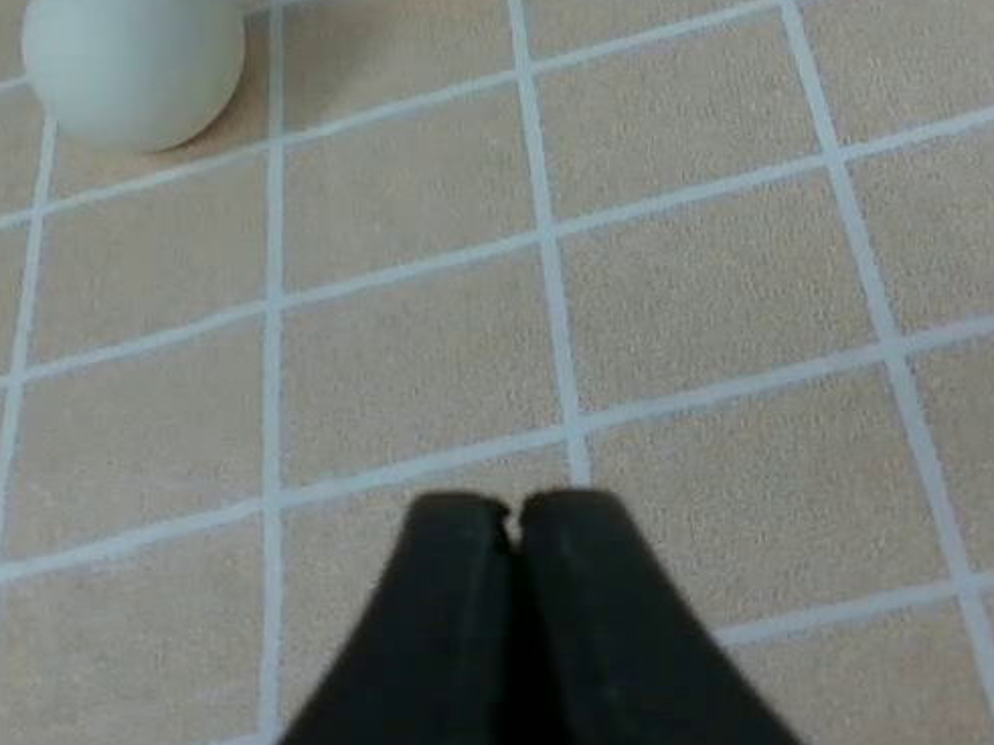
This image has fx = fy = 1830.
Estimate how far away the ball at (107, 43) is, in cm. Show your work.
Real span: about 3.9 cm
Opposite edges: (21, 43), (243, 43)
Span in the image = 243 - 21 = 222 px
Distance = focal length * real span / span in the image = 1830 * 3.9 / 222 = 32.1 cm
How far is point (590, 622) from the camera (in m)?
0.096
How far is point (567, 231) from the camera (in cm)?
29.9
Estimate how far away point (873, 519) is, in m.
0.246
